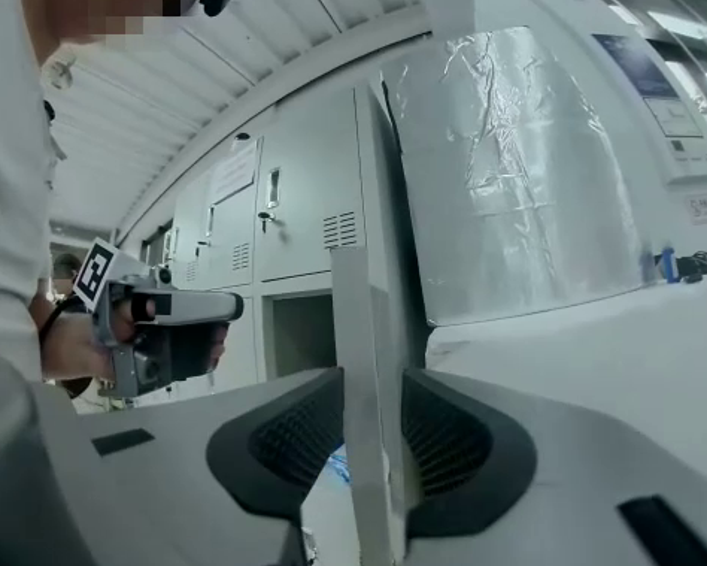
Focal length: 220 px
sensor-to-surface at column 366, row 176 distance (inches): 15.0
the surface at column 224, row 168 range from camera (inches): 24.6
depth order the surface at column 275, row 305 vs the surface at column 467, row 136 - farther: surface at column 275, row 305
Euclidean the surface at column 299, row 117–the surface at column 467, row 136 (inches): 16.2
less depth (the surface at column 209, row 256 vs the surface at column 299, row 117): surface at column 299, row 117
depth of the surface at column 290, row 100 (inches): 47.2
